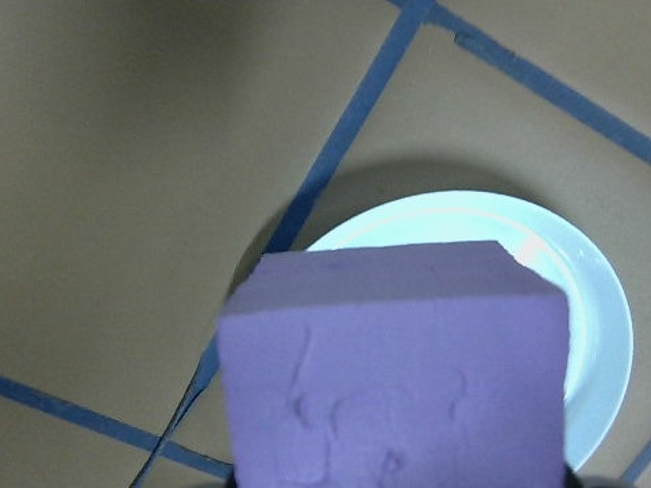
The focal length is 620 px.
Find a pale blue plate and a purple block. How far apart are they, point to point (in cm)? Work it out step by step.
Pale blue plate: at (594, 325), depth ≈ 31.2 cm
Purple block: at (397, 399), depth ≈ 10.8 cm
Offset in the image plane ≈ 11.8 cm
Depth offset = 31.2 - 10.8 = 20.4 cm
Straight-line distance = sqrt(offset in the image plane^2 + depth offset^2) = sqrt(11.8^2 + 20.4^2) = 23.6 cm
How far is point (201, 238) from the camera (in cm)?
27.5
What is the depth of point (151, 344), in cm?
28.8
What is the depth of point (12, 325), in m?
0.278
